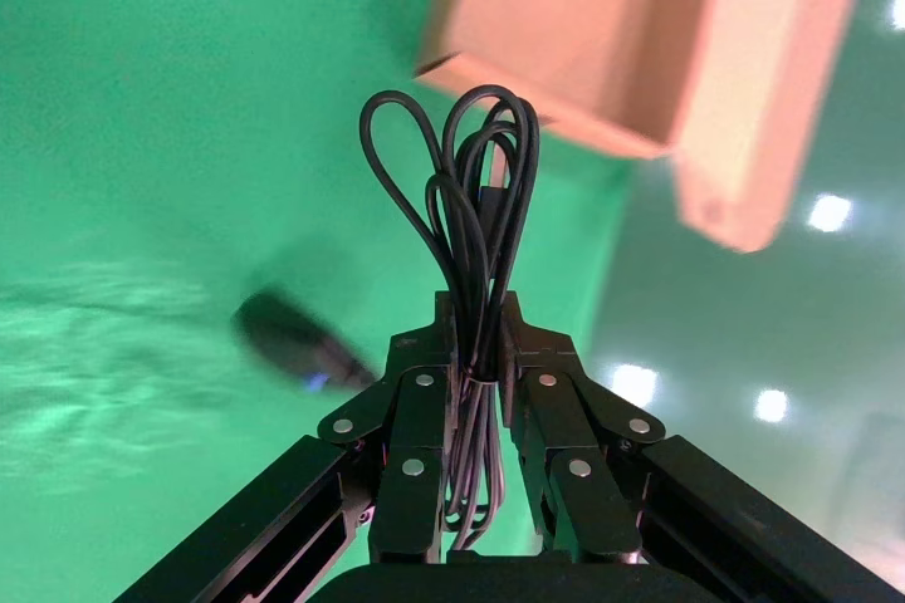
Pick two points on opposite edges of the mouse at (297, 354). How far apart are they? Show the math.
True span ≈ 3.9 cm
Endpoints: (283, 372), (323, 323)
Apparent span = √((323 - 283)² + (372 - 323)²) = 63 px
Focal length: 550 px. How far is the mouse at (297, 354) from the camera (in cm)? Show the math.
Distance from the camera = focal length × true span / apparent span = 550 × 3.9 / 63 = 34.0 cm
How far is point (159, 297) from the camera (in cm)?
30.3
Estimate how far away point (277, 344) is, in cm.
33.6
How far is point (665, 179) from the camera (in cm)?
44.6
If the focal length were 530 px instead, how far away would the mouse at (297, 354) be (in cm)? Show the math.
Distance from the camera = focal length × true span / apparent span = 530 × 3.9 / 63 = 32.8 cm
